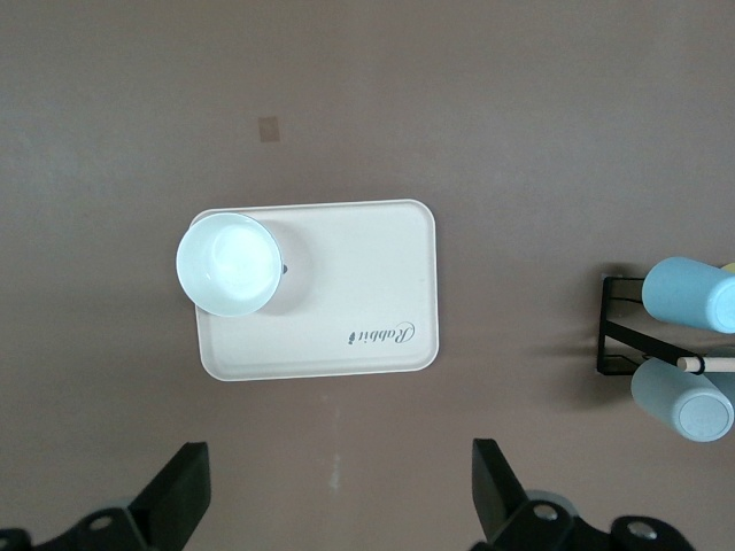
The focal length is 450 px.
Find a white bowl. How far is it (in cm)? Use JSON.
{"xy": [227, 255], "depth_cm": 54.5}
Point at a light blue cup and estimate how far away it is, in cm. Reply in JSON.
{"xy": [690, 293], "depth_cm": 44.5}
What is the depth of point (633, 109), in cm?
55.3
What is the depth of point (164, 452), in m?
0.596
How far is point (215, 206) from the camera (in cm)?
55.5
